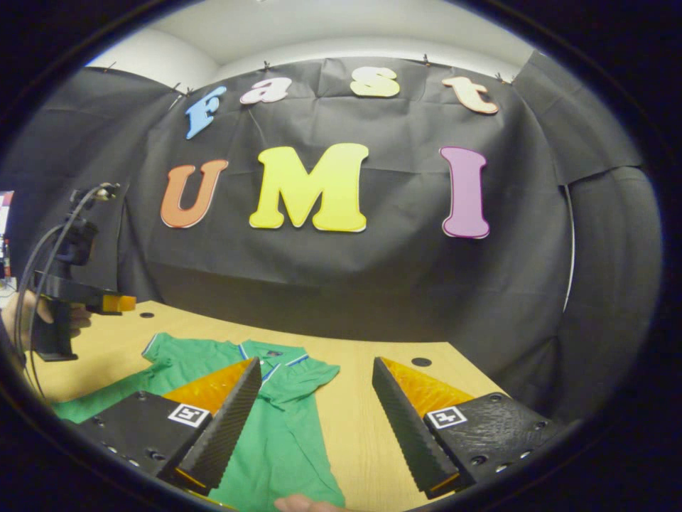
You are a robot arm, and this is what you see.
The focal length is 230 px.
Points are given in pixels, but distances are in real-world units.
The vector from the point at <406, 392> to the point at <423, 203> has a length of 57 centimeters.
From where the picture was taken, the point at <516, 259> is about 54 centimeters away.
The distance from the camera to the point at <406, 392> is 9 centimeters.
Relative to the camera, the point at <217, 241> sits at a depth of 65 centimeters.
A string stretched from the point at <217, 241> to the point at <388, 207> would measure 53 centimeters.
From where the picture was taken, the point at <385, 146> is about 62 centimeters away.
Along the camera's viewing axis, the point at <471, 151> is 55 centimeters out.
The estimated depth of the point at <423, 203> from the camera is 58 centimeters.
